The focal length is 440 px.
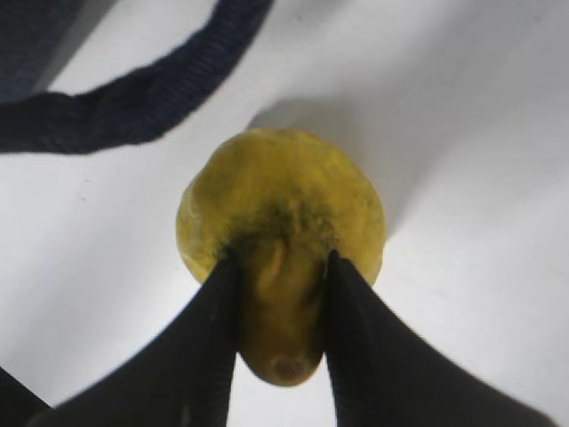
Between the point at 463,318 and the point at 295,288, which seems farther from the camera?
the point at 463,318

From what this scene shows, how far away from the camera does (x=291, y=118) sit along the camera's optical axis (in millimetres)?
175

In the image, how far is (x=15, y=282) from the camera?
22.9cm

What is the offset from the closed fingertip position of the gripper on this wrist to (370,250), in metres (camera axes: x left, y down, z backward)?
(-0.029, -0.008, -0.022)

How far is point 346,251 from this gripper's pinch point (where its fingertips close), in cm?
2.2

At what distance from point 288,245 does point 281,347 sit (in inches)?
0.98

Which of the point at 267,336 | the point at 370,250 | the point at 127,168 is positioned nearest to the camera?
the point at 267,336

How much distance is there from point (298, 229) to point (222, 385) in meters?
0.043

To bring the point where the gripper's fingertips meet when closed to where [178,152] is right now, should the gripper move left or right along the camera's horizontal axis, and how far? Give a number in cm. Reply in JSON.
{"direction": "left", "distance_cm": 4.6}

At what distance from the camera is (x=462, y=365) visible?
19.2cm

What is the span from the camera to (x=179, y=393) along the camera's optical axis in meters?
0.064

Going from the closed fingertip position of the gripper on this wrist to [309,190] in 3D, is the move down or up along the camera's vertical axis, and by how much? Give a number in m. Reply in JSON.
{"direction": "up", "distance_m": 0.027}

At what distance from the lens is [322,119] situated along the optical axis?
0.567 ft

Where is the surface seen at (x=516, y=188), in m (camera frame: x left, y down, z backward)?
(-0.087, -0.003, -0.166)

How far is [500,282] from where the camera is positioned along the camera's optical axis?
0.178 meters

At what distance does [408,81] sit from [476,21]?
29 mm

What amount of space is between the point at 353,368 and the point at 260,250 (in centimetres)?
3.9

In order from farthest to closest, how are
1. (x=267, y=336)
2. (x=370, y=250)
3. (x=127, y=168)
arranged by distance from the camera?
1. (x=127, y=168)
2. (x=370, y=250)
3. (x=267, y=336)

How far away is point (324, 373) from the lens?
20.7 cm

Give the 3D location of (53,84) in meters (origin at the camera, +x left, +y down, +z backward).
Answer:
(0.102, -0.050, -0.192)

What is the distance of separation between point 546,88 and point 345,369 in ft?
0.409

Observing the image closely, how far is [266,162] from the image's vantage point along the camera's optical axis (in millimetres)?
129

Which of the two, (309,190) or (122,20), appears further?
(122,20)

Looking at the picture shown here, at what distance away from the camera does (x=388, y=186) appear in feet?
0.575

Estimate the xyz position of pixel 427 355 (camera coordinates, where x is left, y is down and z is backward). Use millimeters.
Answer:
(-24, 27, -75)

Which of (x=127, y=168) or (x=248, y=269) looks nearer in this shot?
(x=248, y=269)

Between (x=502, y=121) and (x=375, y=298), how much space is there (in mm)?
101
